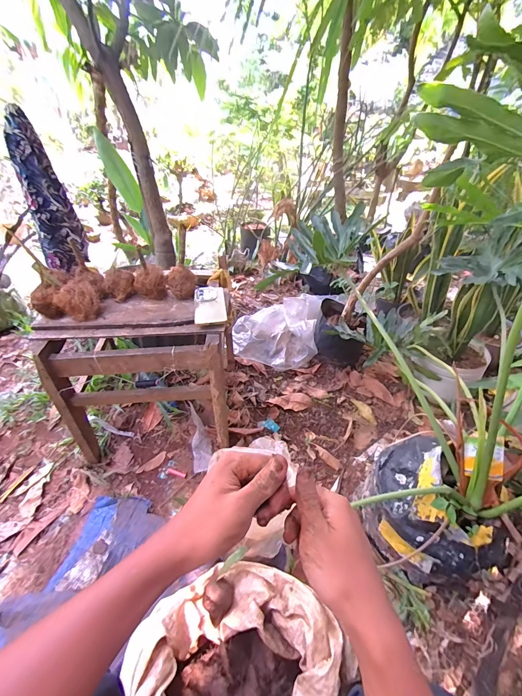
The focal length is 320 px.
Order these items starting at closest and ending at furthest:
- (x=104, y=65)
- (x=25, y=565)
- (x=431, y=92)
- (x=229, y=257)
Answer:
1. (x=431, y=92)
2. (x=25, y=565)
3. (x=104, y=65)
4. (x=229, y=257)

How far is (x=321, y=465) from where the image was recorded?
3.179 ft

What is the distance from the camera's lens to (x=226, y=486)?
0.927 ft

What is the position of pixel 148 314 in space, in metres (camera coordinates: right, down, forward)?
(-0.278, -0.083, 0.790)

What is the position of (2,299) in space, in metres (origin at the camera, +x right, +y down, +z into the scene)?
(-1.201, -0.225, 1.486)

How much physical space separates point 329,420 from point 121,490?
2.230ft

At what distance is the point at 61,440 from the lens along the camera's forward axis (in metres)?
1.058

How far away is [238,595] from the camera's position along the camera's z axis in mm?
666

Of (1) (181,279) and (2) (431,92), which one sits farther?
(1) (181,279)

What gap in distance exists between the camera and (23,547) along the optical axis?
0.813 meters

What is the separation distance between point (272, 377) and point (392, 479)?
637 millimetres

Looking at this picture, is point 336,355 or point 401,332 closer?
point 401,332

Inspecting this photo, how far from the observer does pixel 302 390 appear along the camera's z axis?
1.206m

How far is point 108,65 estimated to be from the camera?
0.982 m

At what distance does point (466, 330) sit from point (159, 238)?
1.163 metres

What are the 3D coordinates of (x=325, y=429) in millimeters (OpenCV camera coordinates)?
(217, 274, 1064)

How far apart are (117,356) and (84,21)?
41.03 inches

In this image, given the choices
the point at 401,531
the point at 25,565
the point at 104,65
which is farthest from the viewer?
the point at 104,65

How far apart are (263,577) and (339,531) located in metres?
0.495

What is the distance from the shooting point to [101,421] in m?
1.065

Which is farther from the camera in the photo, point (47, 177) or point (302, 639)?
point (47, 177)

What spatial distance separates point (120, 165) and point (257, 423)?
1.141 meters

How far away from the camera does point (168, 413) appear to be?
1.069m
